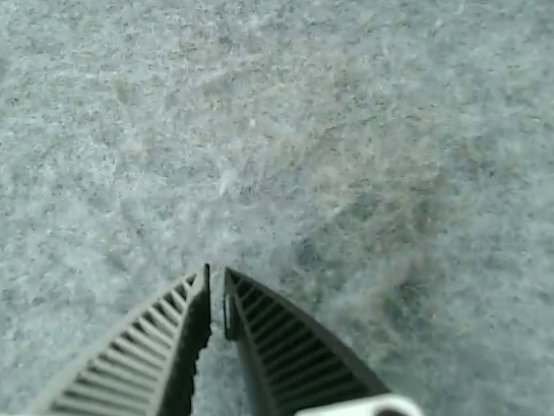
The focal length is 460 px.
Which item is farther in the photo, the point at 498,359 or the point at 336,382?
the point at 498,359

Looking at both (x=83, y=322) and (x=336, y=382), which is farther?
(x=83, y=322)

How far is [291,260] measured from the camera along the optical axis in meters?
0.150

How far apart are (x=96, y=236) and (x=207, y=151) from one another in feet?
0.159

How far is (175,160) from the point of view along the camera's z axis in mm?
162

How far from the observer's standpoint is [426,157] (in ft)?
0.529

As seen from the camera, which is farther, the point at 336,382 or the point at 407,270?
the point at 407,270

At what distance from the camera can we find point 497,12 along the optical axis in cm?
17.8

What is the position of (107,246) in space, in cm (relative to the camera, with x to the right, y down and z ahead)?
(-5.7, 1.3, 15.3)

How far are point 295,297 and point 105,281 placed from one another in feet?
0.205

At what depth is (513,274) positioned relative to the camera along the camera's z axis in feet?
0.486

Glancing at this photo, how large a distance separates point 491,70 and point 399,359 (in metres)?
0.109

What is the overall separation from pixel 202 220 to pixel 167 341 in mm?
61

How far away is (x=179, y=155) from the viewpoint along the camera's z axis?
163 mm

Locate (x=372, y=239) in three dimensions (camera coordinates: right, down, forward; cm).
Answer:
(3.1, 1.0, 15.2)

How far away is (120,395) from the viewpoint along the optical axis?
0.280 feet

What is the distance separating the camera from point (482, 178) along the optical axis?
158mm

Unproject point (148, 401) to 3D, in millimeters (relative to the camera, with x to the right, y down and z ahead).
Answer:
(-24, 36, 84)

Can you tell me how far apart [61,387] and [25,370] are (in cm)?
6.8

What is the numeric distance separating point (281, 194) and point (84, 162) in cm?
7.2

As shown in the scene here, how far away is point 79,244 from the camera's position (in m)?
0.153
